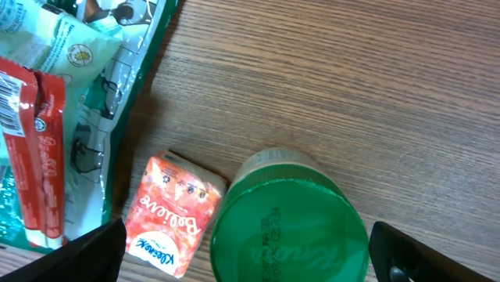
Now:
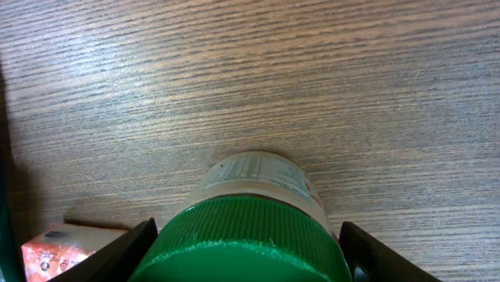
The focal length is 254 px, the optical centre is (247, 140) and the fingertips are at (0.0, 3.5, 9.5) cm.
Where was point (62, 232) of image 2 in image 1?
[176, 158]
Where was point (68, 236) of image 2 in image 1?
[182, 163]
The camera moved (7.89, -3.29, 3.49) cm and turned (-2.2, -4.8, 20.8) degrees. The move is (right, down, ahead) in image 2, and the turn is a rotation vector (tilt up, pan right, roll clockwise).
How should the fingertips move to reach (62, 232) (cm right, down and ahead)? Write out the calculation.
In image 1: (176, 158)
Lens distortion: small
With the camera's turn undone = (176, 158) rotated by (2.2, 4.8, -20.8) degrees = (207, 168)
Disparity in x = 207 − 62 = 145 px
Pixels from centre = 207 − 247 = -40 px
Depth = (focal length × move right − pixels from centre × move ahead) ÷ disparity = (254 × 7.89 − (-40) × 3.49) ÷ 145 = (2004.06 − (-139.6)) ÷ 145 = 2143.66 ÷ 145 = 14.8 cm
Right of the camera = (x − centre x) × depth ÷ focal length = (62 − 247) × 14.8 ÷ 254 = -10.8 cm
Down from the camera = (y − centre y) × depth ÷ focal length = (232 − 140) × 14.8 ÷ 254 = 5.4 cm
Offset = (right, down, depth) − fingertips = (-10.8, 5.4, 14.8) − (0.0, 3.5, 9.5) = (-10.8, 1.9, 5.3) cm
Would closing now pinch that exact spot? no
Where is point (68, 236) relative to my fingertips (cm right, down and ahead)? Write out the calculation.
In image 1: (182, 163)
Lens distortion: small
With the camera's turn undone = (182, 163) rotated by (2.2, 4.8, -20.8) degrees = (214, 170)
Disparity in x = 214 − 68 = 146 px
Pixels from centre = 214 − 247 = -33 px
Depth = (focal length × move right − pixels from centre × move ahead) ÷ disparity = (254 × 7.89 − (-33) × 3.49) ÷ 146 = (2004.06 − (-115.17)) ÷ 146 = 2119.23 ÷ 146 = 14.5 cm
Right of the camera ≈ -10.4 cm
Down from the camera ≈ 5.5 cm
Offset = (right, down, depth) − fingertips = (-10.4, 5.5, 14.5) − (0.0, 3.5, 9.5) = (-10.4, 2.0, 5.0) cm
Would closing now pinch that exact spot? no
